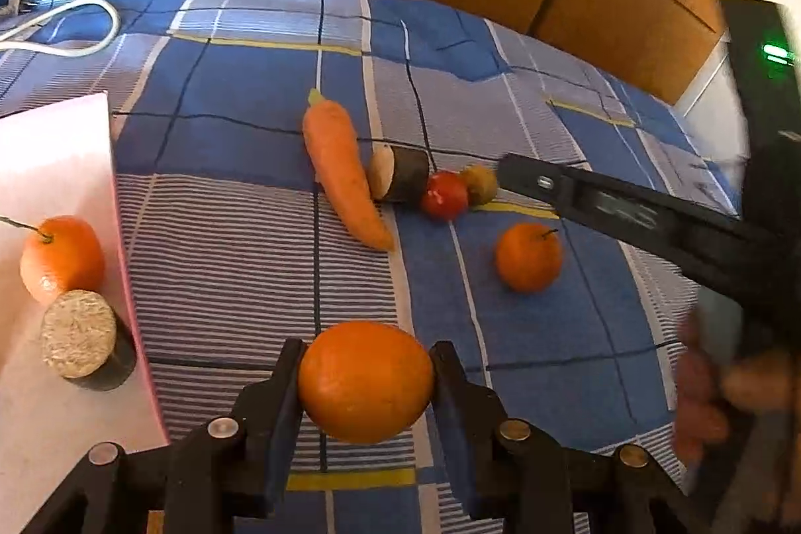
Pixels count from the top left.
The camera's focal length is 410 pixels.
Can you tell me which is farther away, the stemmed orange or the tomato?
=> tomato
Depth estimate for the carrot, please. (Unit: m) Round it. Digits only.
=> 0.21
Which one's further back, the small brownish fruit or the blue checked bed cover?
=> small brownish fruit
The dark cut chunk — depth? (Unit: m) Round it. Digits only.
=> 0.22
